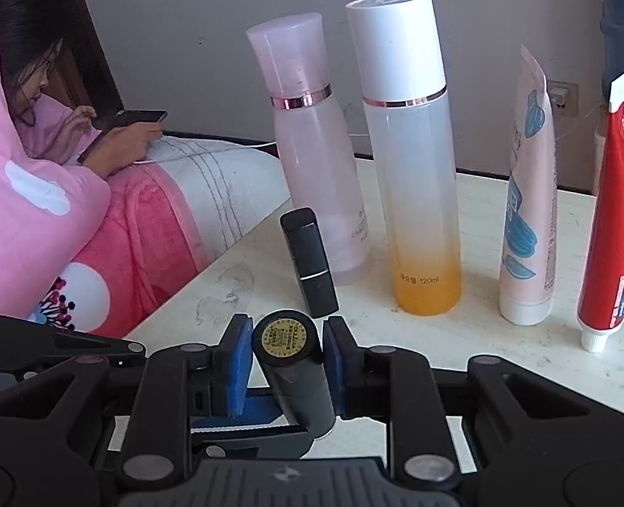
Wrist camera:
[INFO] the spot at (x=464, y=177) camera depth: 39.2 cm.
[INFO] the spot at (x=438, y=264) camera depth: 25.9 cm.
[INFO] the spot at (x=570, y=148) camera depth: 106.9 cm.
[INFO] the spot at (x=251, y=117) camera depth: 180.9 cm.
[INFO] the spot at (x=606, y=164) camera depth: 15.8 cm.
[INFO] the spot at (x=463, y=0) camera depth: 104.2 cm.
